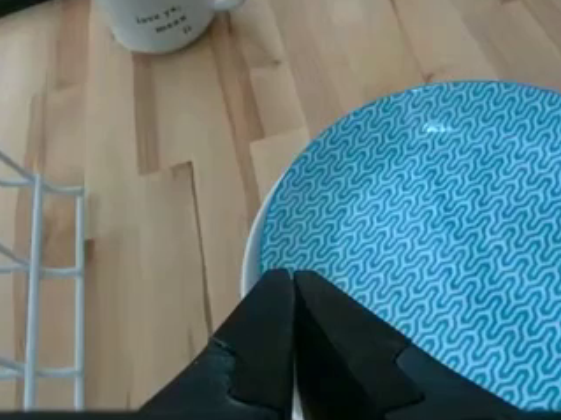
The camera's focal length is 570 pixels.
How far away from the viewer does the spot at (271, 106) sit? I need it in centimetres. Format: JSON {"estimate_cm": 42.9}
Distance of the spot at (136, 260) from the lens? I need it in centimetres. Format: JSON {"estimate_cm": 38.2}
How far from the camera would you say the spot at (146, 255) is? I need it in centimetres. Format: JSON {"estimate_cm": 38.1}
